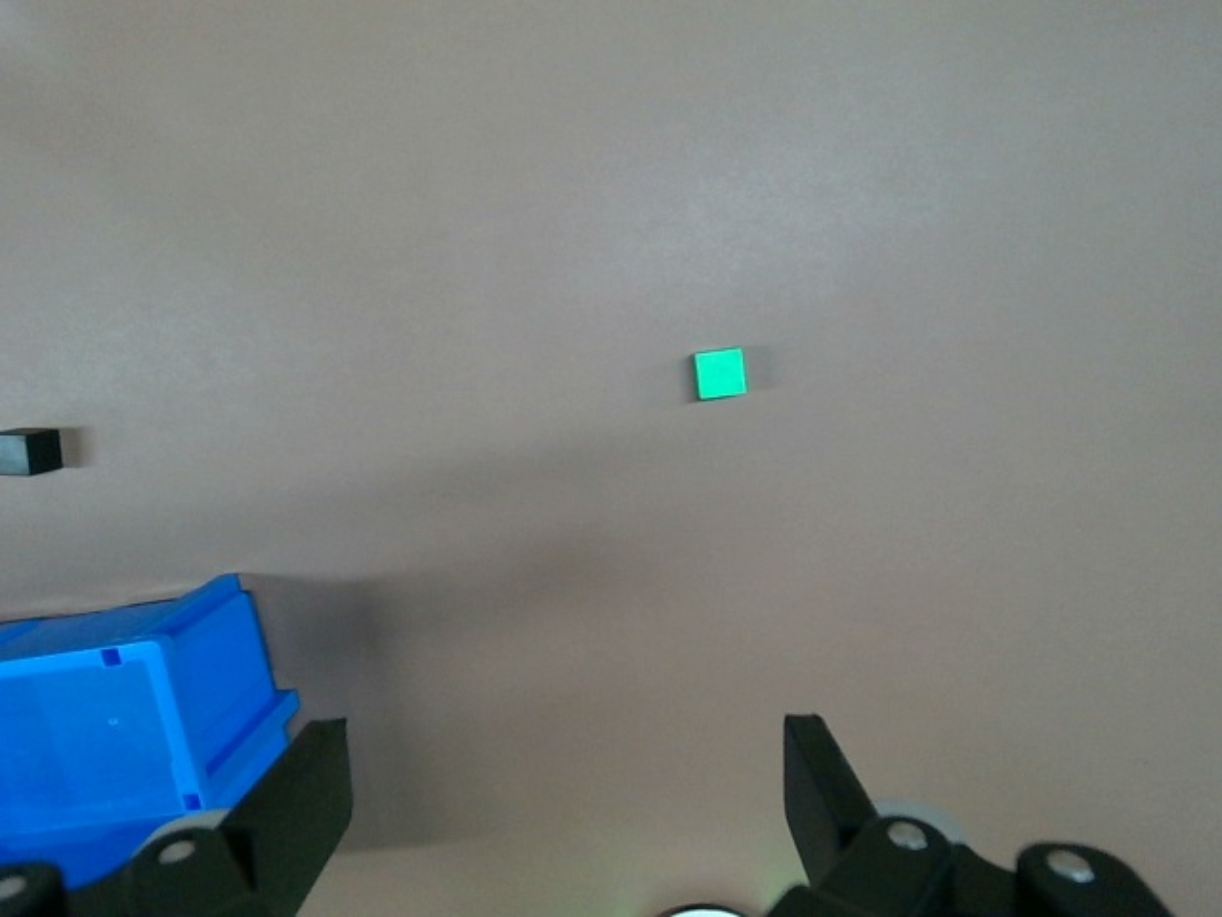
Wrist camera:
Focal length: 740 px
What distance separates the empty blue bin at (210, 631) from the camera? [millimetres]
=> Around 579 millimetres.
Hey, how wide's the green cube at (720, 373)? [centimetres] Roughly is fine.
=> Close to 4 centimetres.
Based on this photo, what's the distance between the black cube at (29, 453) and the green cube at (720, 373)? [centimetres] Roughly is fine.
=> roughly 56 centimetres
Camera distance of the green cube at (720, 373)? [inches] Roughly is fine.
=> The camera is 22 inches from the green cube at (720, 373).
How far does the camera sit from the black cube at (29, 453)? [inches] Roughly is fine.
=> It's 24 inches away.
